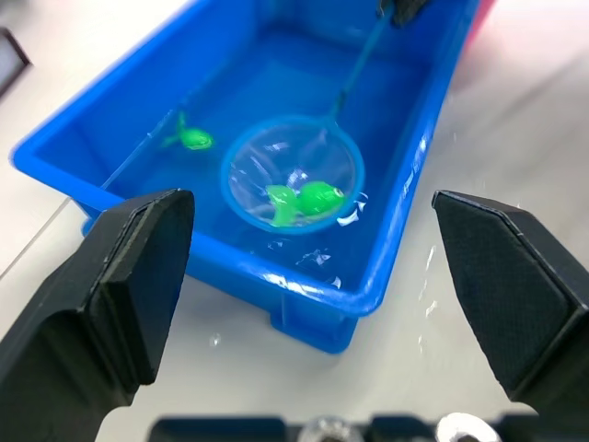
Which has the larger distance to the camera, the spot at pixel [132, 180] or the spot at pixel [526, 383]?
spot at pixel [132, 180]
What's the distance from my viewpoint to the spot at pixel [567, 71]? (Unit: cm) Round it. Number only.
37
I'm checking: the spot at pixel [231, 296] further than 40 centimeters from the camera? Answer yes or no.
no
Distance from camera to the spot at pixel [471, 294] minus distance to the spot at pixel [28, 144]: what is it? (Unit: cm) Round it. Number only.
-12
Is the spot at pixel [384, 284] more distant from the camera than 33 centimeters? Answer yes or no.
no
